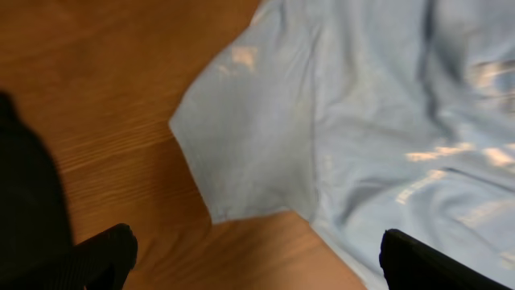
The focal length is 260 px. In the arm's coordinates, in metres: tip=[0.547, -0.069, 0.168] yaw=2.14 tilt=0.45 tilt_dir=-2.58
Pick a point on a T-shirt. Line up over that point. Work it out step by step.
T-shirt: pixel (342, 124)
Where the gripper would land: (256, 179)
Offset right in the picture ≈ 0.086 m
Offset up in the picture ≈ 0.056 m
Picture right, in the arm's axes = (cos(yaw), sin(yaw)) = (cos(2.14), sin(2.14)) = (-0.539, 0.842)
Picture up, in the arm's axes = (-sin(yaw), cos(yaw)) = (-0.842, -0.539)
Move = offset right * picture right + offset up * picture up = 0.086 * (-0.539, 0.842) + 0.056 * (-0.842, -0.539) = (-0.094, 0.042) m
New position = tip + move = (0.547, -0.069) + (-0.094, 0.042) = (0.453, -0.027) m
Length of the move = sqrt((-0.094)^2 + 0.042^2) = 0.103 m
Already lined up (within 0.02 m)? 0.103 >= 0.02, so no
